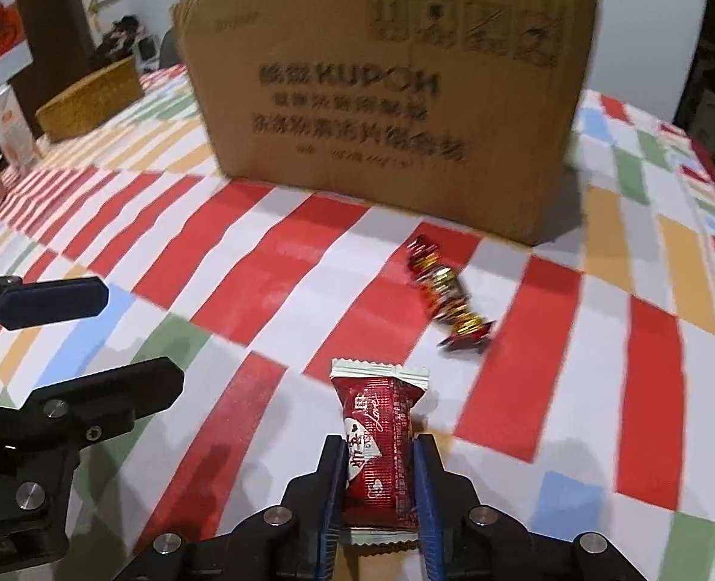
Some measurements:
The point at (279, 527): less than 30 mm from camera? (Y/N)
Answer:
N
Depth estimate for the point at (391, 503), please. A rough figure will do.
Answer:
about 94 mm
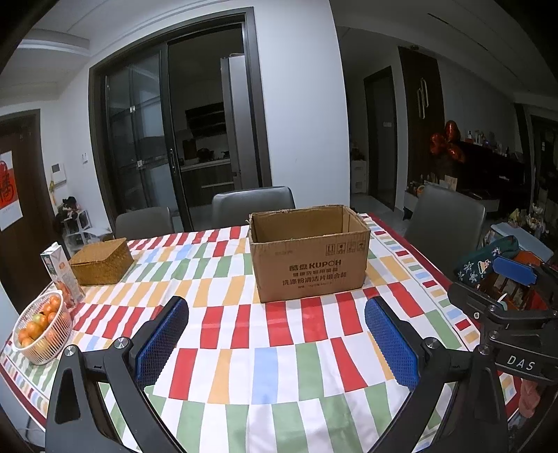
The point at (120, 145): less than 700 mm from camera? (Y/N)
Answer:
N
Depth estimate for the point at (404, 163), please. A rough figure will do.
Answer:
about 2307 mm
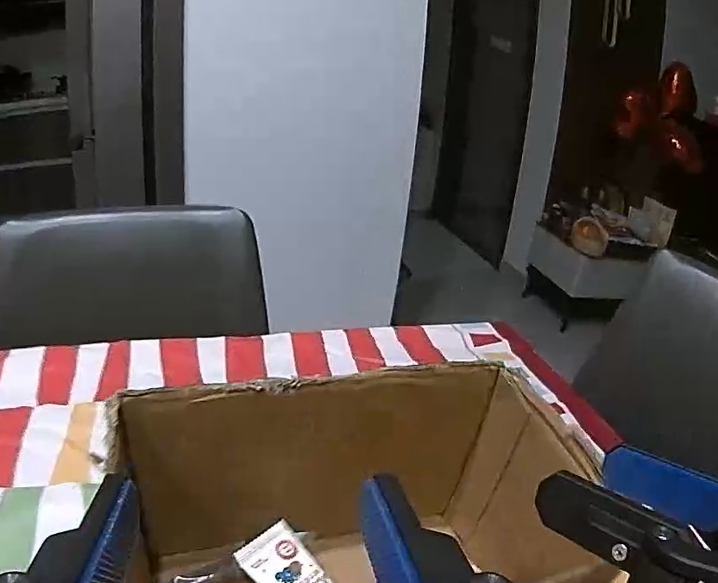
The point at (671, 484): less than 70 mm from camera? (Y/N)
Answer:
N
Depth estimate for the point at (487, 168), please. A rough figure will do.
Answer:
about 3158 mm
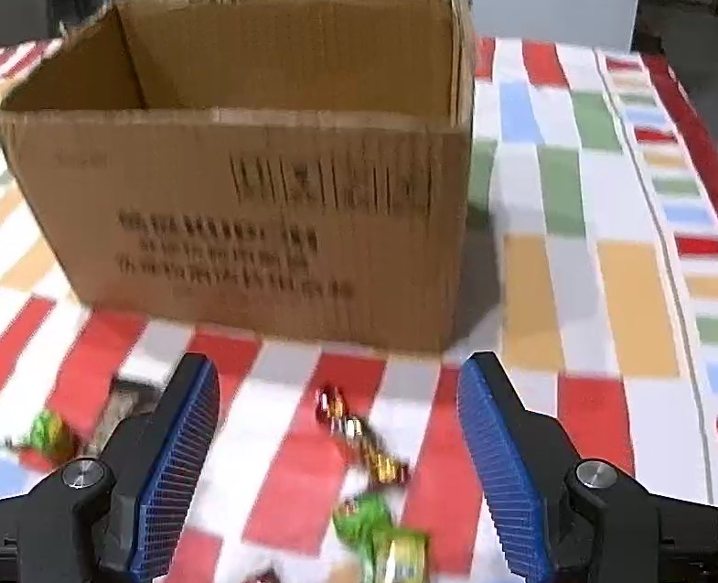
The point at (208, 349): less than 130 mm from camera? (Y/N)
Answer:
N
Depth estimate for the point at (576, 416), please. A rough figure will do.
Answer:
about 280 mm
